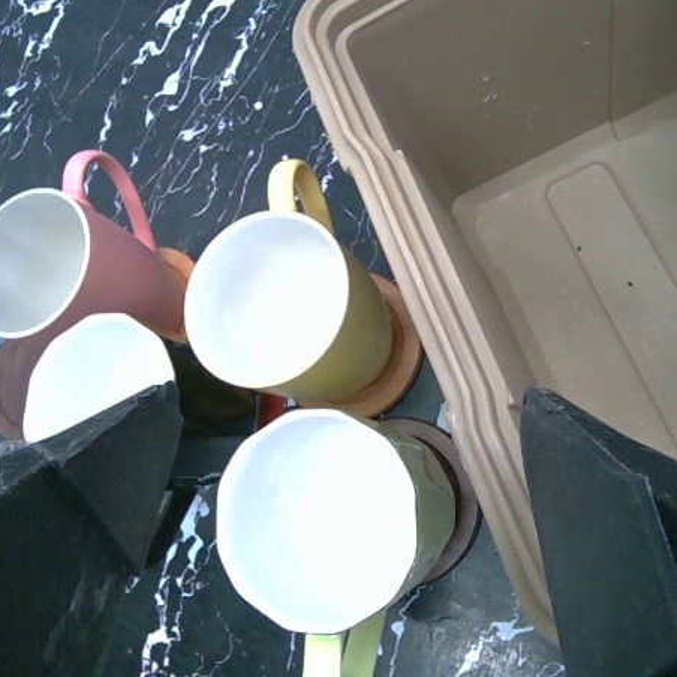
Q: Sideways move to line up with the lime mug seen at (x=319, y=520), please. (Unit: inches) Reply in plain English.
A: Roughly 0.6 inches left for the lime mug seen at (x=319, y=520).
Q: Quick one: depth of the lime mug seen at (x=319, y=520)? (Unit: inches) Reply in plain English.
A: The lime mug seen at (x=319, y=520) sits about 9.9 inches away.
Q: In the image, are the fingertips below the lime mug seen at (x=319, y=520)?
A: No.
